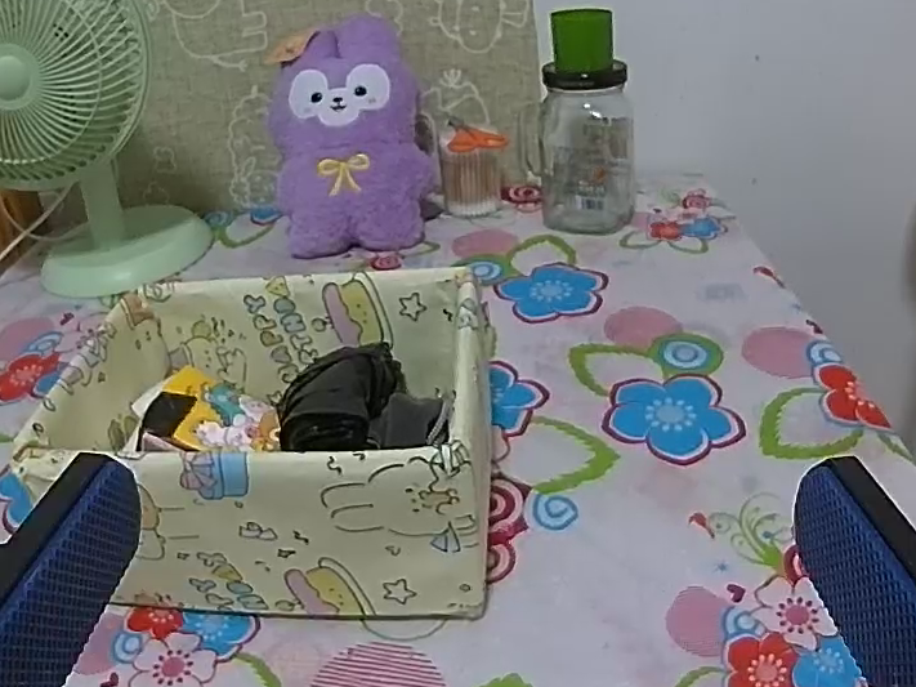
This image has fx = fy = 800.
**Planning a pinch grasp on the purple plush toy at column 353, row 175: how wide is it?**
approx. 11.9 cm

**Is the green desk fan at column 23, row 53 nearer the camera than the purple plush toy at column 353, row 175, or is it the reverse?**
the green desk fan

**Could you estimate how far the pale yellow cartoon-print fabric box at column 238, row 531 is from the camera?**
approx. 29.0 cm

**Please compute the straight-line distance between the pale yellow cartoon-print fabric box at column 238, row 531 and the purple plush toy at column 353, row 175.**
approx. 40.3 cm

